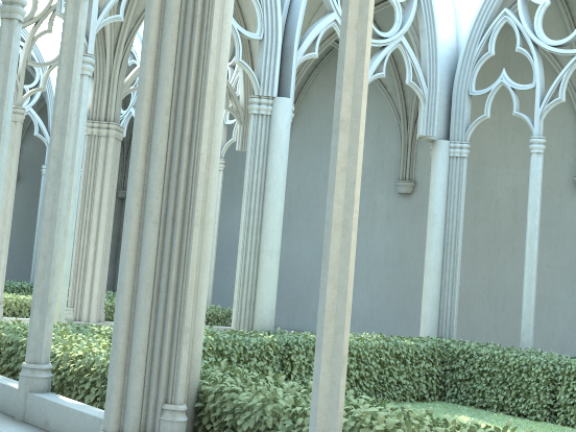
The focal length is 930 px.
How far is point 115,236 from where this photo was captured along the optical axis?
3083 cm

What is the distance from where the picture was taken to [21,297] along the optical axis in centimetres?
1559

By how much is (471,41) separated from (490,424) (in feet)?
21.0

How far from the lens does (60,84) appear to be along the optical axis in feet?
24.4

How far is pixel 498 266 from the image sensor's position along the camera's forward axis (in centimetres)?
1940

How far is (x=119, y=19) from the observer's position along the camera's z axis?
36.4 ft

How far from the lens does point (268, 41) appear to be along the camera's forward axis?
41.2 feet

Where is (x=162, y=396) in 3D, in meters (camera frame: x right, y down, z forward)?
(-0.79, 1.13, 5.85)

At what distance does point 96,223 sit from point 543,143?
24.6 feet

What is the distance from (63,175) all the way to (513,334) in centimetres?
1347

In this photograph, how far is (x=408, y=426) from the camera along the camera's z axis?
503 centimetres

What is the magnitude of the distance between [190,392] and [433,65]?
9.81m

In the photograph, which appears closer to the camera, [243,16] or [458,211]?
[458,211]

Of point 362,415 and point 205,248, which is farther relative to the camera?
point 205,248

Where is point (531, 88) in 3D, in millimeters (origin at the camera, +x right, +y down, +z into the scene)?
(3711, -1954, 14214)

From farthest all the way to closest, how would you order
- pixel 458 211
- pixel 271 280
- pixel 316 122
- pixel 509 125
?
pixel 316 122, pixel 509 125, pixel 458 211, pixel 271 280

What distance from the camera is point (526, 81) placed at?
761 inches

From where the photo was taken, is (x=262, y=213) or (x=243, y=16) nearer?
(x=262, y=213)

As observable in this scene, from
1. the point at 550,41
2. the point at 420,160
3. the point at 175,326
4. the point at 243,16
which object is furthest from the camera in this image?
the point at 420,160

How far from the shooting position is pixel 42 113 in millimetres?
29023

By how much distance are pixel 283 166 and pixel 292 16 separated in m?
2.19

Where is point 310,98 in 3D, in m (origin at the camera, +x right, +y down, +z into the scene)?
(0.59, -3.10, 24.34)

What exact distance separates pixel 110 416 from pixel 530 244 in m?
9.35
